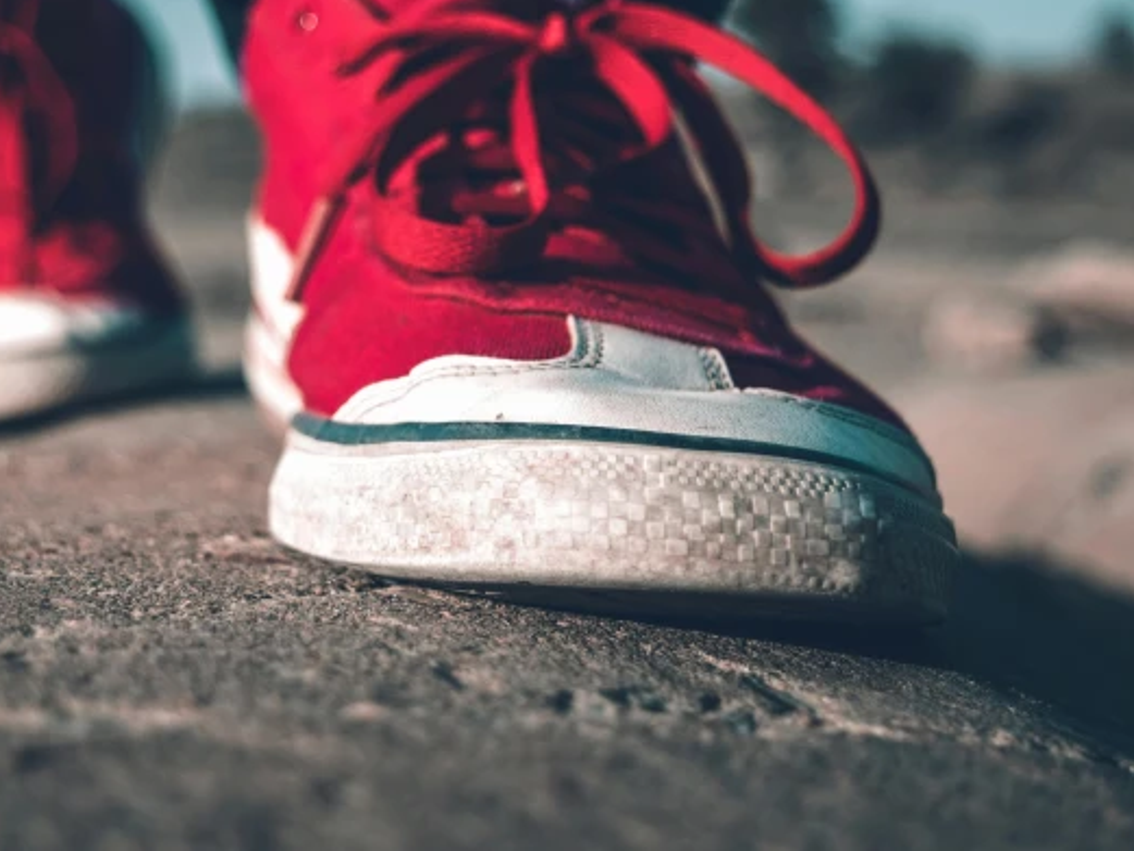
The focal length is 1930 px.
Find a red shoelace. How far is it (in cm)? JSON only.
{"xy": [564, 142], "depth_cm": 35.7}
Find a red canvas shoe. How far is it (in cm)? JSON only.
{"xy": [549, 299], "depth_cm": 32.7}
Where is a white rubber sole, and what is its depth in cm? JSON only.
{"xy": [604, 519], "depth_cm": 29.0}
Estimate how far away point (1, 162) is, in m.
0.533
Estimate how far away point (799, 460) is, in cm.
29.5
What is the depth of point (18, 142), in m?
0.532
